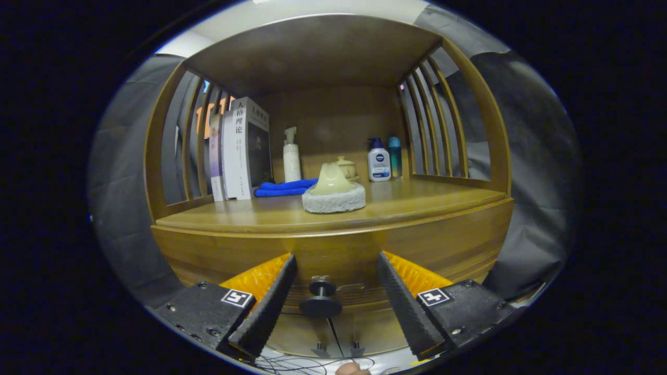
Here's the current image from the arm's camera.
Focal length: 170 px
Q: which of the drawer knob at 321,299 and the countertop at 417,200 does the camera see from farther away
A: The countertop
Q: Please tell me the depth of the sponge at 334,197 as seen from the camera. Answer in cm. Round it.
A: 17 cm
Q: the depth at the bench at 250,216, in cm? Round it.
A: 18 cm
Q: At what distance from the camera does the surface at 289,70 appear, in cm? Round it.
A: 31 cm
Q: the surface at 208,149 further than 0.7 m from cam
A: No
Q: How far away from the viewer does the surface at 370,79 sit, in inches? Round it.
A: 15 in
